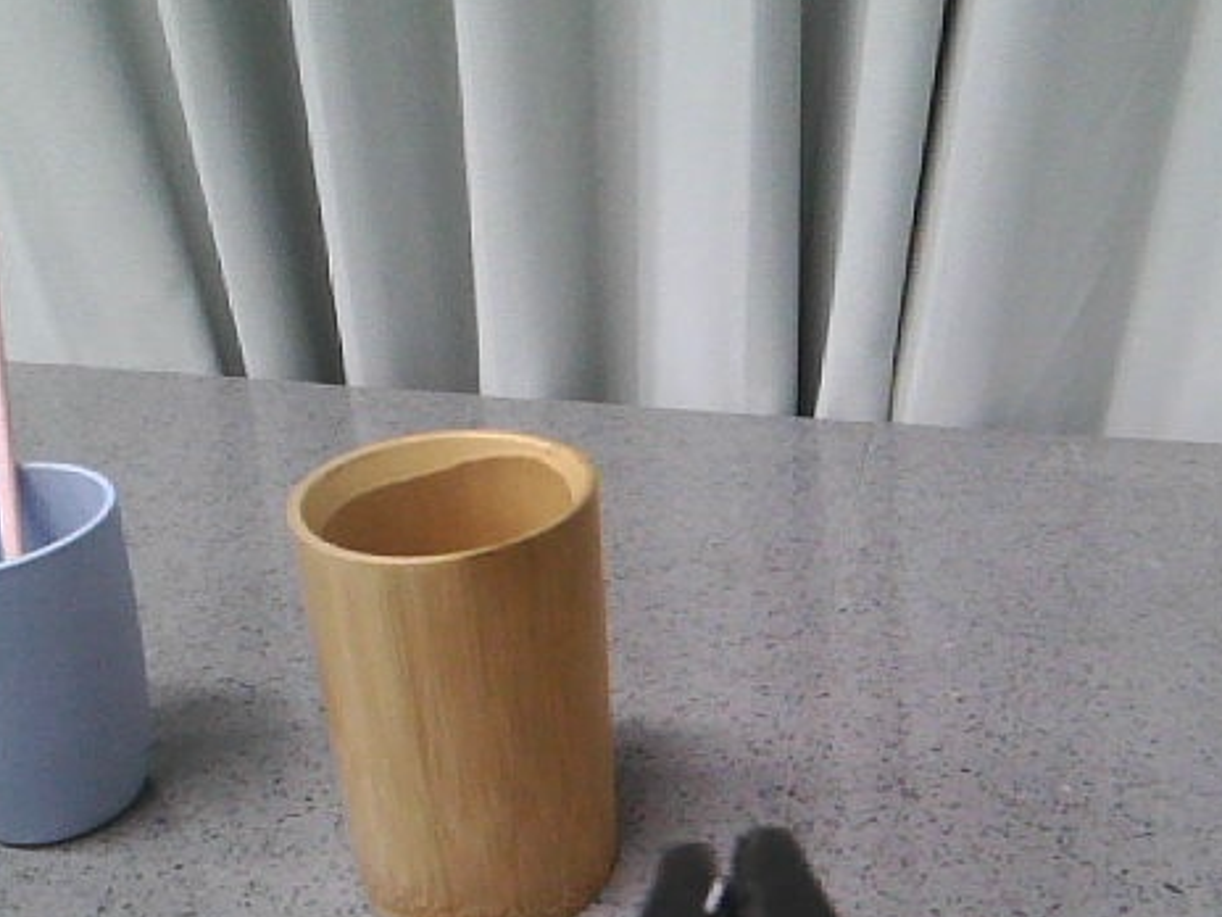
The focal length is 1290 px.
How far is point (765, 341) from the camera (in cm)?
71.2
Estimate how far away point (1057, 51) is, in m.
0.621
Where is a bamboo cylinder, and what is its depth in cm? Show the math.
Location: (459, 678)
Edge pixels: (329, 716), (610, 661)
Size in the image = √((610 − 329)² + (716 − 661)²) = 286 px
Actual size ≈ 7.6 cm
Depth = focal length × actual size ÷ size in the image = 1290 × 7.6 ÷ 286 = 34.3 cm
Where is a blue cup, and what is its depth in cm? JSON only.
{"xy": [17, 652], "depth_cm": 37.1}
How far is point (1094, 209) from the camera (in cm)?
67.3
